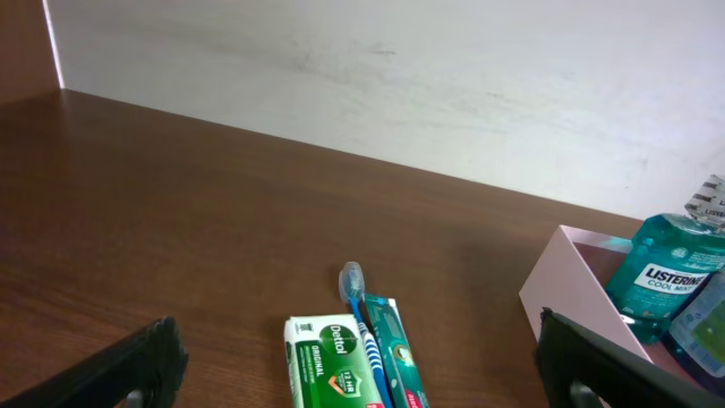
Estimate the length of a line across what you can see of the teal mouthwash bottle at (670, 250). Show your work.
Physical span ≈ 6.6 cm
Edge pixels: (642, 226), (703, 279)
Span in pixels = √((703 - 642)² + (279 - 226)²) = 81 px
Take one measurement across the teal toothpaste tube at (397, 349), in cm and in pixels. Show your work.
Physical span ≈ 2.3 cm
Edge pixels: (382, 355), (409, 346)
Span in pixels = √((409 - 382)² + (355 - 346)²) = 28 px
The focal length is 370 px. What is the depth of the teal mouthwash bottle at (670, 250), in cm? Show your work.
Depth = focal length · physical span / span in pixels = 370 · 6.6 / 81 = 30.1 cm
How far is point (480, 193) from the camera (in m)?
0.600
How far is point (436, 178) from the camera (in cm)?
61.3
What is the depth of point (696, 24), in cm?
48.8
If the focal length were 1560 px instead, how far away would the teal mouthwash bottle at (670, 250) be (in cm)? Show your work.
Depth = focal length · physical span / span in pixels = 1560 · 6.6 / 81 = 127.1 cm
